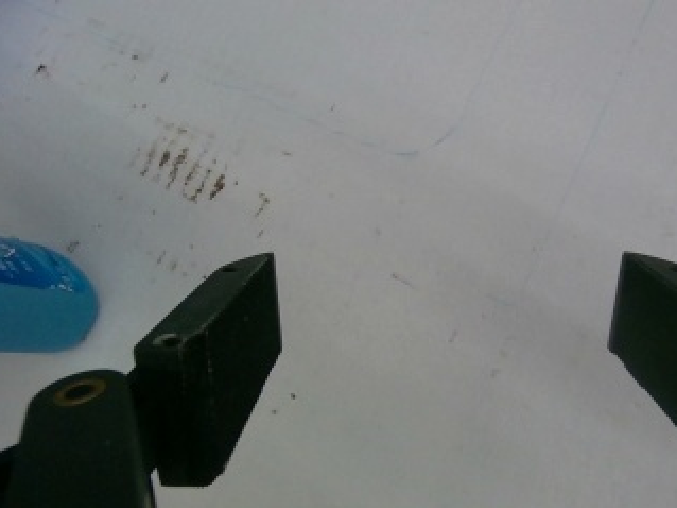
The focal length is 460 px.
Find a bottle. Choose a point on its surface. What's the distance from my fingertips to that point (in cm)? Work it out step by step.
Where the fingertips would meet: at (439, 281), depth ≈ 11.2 cm
Bottle: at (11, 298), depth ≈ 22.3 cm
Ahead = object depth − fingertip depth = 22.3 − 11.2 = 11.1 cm
Right of the fingertips ≈ -20.0 cm
Down from the fingertips ≈ 1.5 cm
Distance = √(ahead² + right² + down²) = √(11.1² + (-20.0)² + 1.5²) = 22.9 cm
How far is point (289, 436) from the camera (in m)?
0.241
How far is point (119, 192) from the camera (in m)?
0.295
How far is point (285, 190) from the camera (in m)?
0.275
